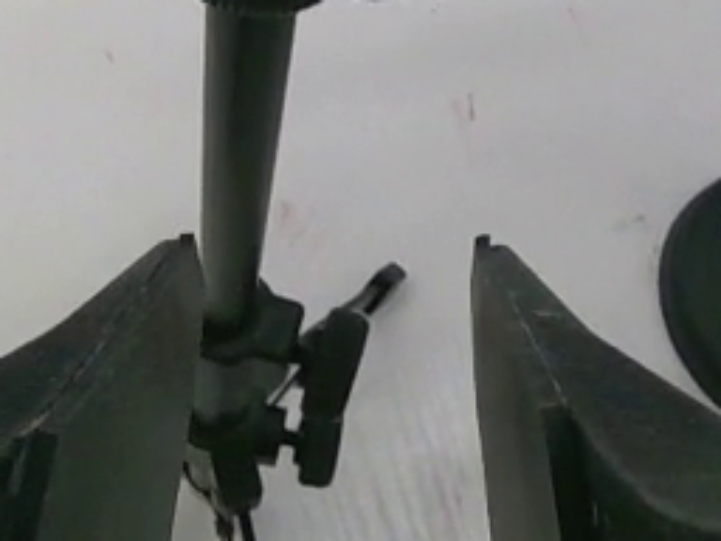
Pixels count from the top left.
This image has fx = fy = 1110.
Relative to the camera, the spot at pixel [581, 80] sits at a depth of 17 inches.
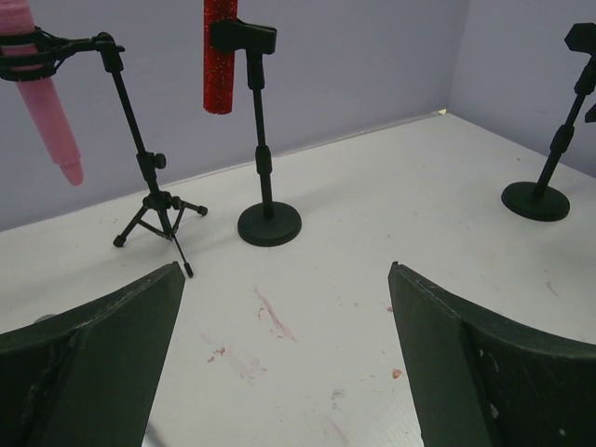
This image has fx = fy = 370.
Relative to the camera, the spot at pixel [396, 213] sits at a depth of 26 inches.
